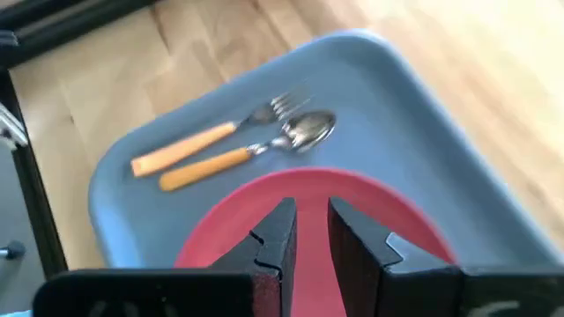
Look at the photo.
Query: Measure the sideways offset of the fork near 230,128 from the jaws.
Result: Left: 7.2 centimeters
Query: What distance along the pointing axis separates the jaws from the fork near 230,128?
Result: 20.3 centimeters
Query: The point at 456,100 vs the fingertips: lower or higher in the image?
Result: Higher
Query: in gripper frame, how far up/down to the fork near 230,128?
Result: Down: 2.1 centimeters
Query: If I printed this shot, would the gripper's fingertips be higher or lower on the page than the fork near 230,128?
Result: Lower
